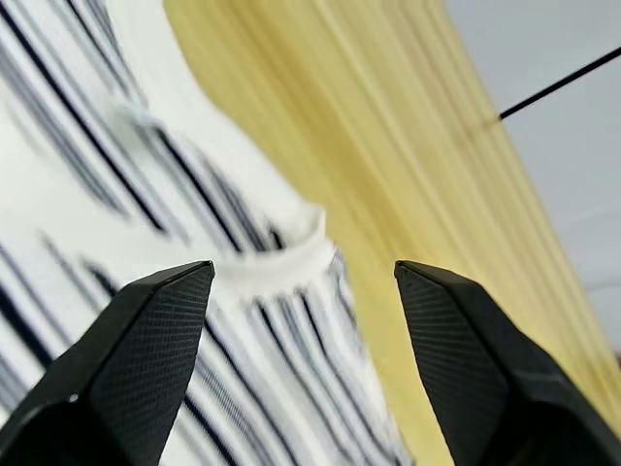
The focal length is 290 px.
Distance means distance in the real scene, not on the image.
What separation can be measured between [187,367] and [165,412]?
0.01 m

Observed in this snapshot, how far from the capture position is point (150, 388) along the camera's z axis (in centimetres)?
6.4

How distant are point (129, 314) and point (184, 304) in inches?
0.80

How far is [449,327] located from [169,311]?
0.216 feet

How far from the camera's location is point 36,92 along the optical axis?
81 mm

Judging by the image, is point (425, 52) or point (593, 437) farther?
point (425, 52)

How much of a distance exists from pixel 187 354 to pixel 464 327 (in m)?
0.07

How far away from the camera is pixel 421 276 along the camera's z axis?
0.267 feet

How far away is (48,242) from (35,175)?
18 mm

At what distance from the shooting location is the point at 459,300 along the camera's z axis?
6.4cm

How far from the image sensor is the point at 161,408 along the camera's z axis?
69 millimetres

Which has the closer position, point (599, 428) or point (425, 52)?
point (599, 428)

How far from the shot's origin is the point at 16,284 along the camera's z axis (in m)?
0.07

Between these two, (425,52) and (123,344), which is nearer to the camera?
(123,344)

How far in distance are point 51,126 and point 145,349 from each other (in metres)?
0.07

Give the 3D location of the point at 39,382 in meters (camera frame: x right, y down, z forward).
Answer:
(-0.047, 0.023, 0.050)

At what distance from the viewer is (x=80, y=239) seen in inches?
3.18

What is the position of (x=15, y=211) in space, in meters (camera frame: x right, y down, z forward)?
(-0.074, -0.010, 0.073)

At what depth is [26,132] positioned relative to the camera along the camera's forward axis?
0.08m

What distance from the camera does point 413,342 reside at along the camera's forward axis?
0.295 feet

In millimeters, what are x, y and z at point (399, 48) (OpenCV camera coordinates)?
(97, -219, 318)
